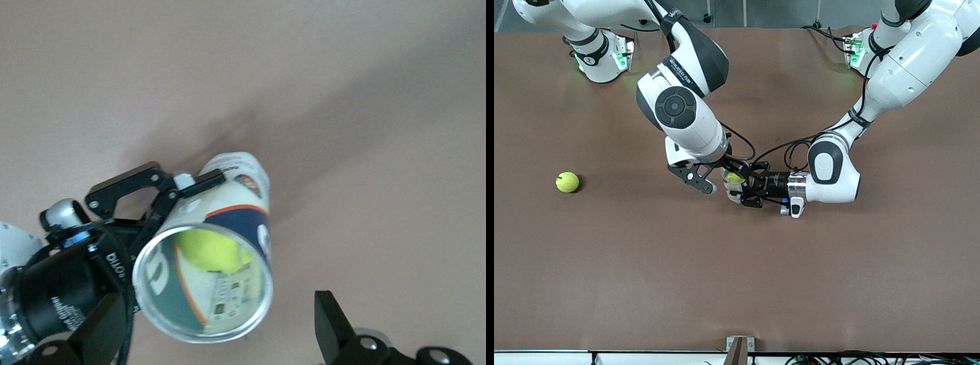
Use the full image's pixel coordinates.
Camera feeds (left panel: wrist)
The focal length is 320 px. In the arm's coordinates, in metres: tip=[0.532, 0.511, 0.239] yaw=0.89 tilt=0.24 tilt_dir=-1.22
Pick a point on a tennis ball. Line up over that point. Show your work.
Tennis ball: pixel (210, 255)
Where the gripper would land: (255, 167)
Gap right in the picture ~ -0.024 m
Gap up in the picture ~ -0.030 m
Picture right, in the arm's axes = (cos(yaw), sin(yaw)) = (cos(0.89), sin(0.89)) = (0.629, 0.777)
Picture up, in the arm's axes = (-sin(yaw), cos(yaw)) = (-0.777, 0.629)
Move = gap right * picture right + gap up * picture up = -0.024 * (0.629, 0.777) + (-0.030) * (-0.777, 0.629) = (0.008, -0.038) m
Goal = tip + move = (0.532, 0.511) + (0.008, -0.038) = (0.540, 0.473) m
Length of the move = sqrt(0.008**2 + (-0.038)**2) = 0.039 m
Lined up to begin with (within 0.02 m)? 0.039 >= 0.02, so no
